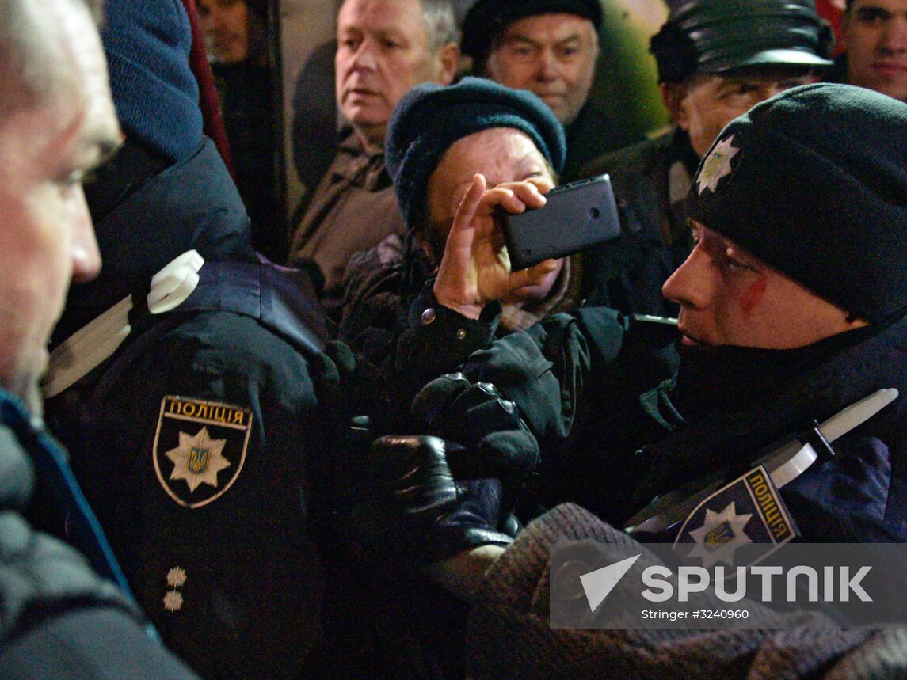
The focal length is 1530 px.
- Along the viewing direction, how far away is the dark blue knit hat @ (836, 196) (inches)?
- 51.4 in
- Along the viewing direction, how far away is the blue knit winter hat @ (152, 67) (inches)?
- 55.1 in
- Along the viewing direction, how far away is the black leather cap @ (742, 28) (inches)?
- 83.2 in
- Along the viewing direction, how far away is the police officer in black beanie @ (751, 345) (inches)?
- 53.8 in
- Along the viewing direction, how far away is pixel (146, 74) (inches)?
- 54.7 in
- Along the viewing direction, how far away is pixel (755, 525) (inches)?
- 49.3 in
